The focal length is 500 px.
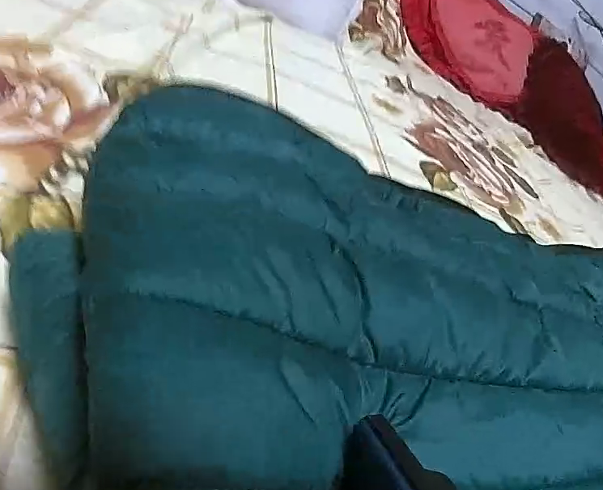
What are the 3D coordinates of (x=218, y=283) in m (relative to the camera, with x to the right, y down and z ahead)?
(-0.021, 0.010, 0.124)

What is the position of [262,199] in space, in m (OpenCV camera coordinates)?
(-0.012, -0.015, 0.161)

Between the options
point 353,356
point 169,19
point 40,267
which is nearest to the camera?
point 353,356

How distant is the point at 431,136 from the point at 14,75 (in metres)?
0.469

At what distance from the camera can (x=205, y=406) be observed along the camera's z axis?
0.322 feet

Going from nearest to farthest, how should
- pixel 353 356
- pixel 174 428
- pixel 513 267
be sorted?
1. pixel 174 428
2. pixel 353 356
3. pixel 513 267

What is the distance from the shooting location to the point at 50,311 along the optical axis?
0.148m

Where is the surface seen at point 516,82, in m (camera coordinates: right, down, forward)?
(0.563, -0.408, 1.135)

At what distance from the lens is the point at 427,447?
13.4cm

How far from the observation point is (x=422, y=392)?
0.465ft

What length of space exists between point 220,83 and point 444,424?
0.366m

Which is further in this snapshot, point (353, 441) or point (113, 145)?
point (113, 145)

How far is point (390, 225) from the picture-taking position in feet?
0.617

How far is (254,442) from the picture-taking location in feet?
0.323

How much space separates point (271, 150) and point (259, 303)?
0.267 ft

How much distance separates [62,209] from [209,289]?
0.153 m

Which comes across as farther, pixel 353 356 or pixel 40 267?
pixel 40 267

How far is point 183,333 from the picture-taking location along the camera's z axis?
4.30 inches

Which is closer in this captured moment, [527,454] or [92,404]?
[92,404]

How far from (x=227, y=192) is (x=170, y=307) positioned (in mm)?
55

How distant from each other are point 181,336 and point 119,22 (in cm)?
43.4

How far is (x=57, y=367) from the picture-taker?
0.137 meters

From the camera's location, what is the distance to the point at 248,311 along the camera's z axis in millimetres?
124
